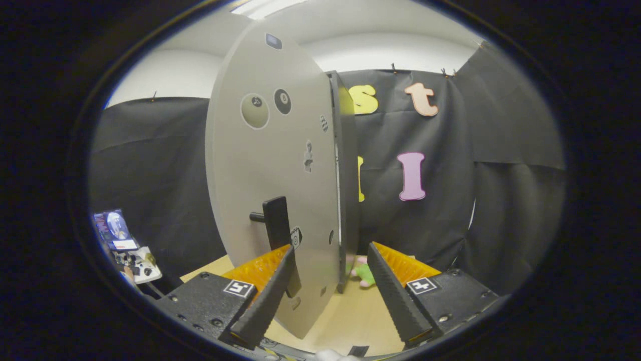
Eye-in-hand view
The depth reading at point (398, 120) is 34.2 inches.
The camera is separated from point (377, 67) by 33.5 inches.
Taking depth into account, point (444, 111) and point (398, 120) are 14.6 inches apart.
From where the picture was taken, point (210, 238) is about 40.4 inches away.
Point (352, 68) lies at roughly 35.9 inches from the camera.
